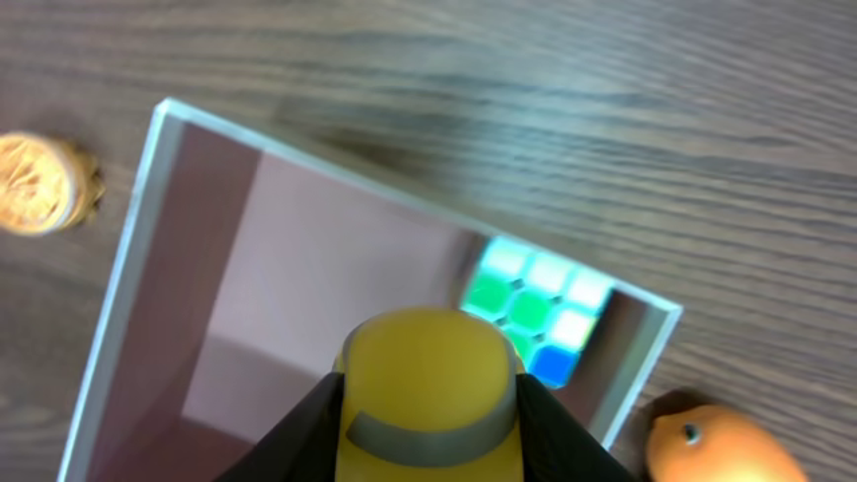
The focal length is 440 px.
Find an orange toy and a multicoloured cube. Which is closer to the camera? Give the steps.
Orange toy: pixel (710, 446), depth ~ 21.2 cm
Multicoloured cube: pixel (533, 293), depth ~ 18.5 cm
Compare the depths: 18.5 < 21.2
Answer: multicoloured cube
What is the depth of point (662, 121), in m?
0.224
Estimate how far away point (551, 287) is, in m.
0.184
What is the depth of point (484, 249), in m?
0.187
